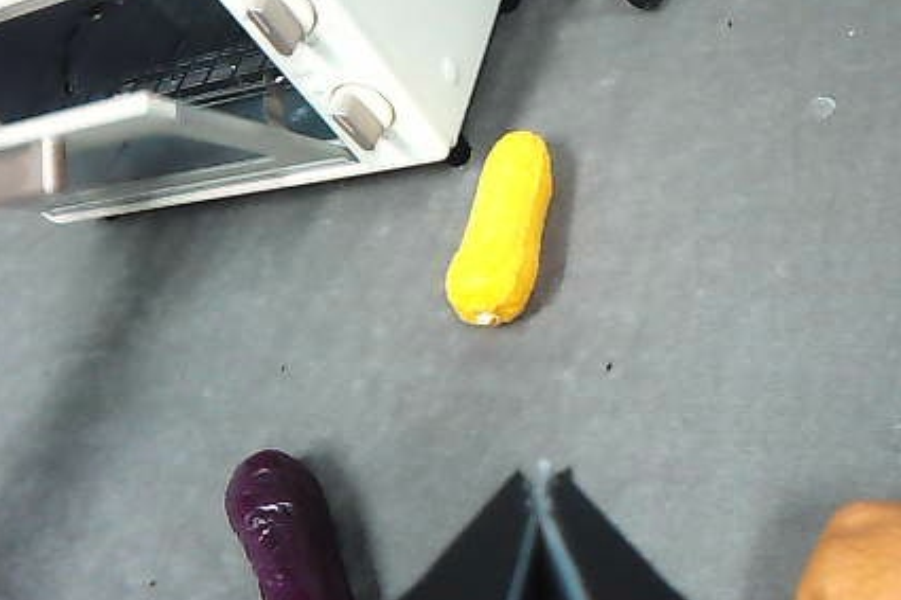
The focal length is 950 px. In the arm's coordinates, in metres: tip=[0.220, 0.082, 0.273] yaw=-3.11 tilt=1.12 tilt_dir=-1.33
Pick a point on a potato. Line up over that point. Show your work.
Potato: pixel (885, 594)
Spot straight below the gripper: below the picture
Error right in the picture ≈ 0.033 m
Error up in the picture ≈ 0.062 m
Picture right, in the arm's axes = (cos(yaw), sin(yaw)) = (cos(-3.11), sin(-3.11)) = (-1.000, -0.032)
Picture up, in the arm's axes = (-sin(yaw), cos(yaw)) = (0.032, -1.000)
Move = error right × picture right + error up × picture up = 0.033 × (-1.000, -0.032) + 0.062 × (0.032, -1.000) = (-0.031, -0.063) m
Target = tip + move = (0.220, 0.082) + (-0.031, -0.063) = (0.189, 0.019) m
Length of the move = √((-0.031)² + (-0.063)²) = 0.070 m
Lined up before moving (within 0.02 m)? 0.070 ≥ 0.02, so no
